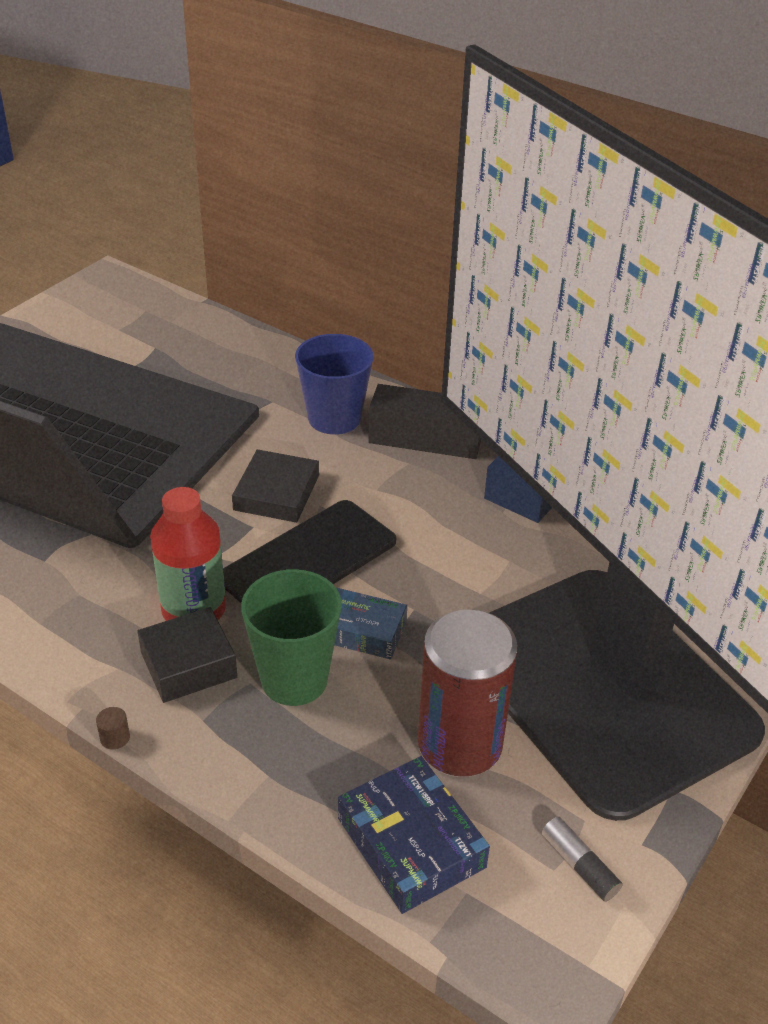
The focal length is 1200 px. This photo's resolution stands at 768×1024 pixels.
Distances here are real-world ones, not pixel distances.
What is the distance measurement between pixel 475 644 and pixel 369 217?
740mm

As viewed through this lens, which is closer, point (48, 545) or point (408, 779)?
point (408, 779)

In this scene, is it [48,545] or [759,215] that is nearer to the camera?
[759,215]

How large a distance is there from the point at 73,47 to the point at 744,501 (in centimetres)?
319.2

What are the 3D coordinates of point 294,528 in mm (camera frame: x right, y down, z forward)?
(-82, 15, 1102)

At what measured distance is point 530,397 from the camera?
923 mm

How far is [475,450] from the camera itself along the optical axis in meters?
1.19

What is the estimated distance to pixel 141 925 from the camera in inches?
58.66

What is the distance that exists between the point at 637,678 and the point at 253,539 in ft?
1.22

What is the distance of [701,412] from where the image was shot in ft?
2.48

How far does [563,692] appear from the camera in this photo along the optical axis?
963 mm

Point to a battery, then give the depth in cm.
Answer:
(582, 859), 84.1 cm

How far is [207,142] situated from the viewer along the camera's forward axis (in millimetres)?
1525

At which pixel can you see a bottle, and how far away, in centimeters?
(187, 557), 96.0 centimeters

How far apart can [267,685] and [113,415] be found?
398mm

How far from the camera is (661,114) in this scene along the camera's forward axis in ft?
3.79

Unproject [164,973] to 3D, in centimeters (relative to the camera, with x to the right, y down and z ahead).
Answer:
(-26.4, 55.6, 144.4)

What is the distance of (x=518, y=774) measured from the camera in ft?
3.00
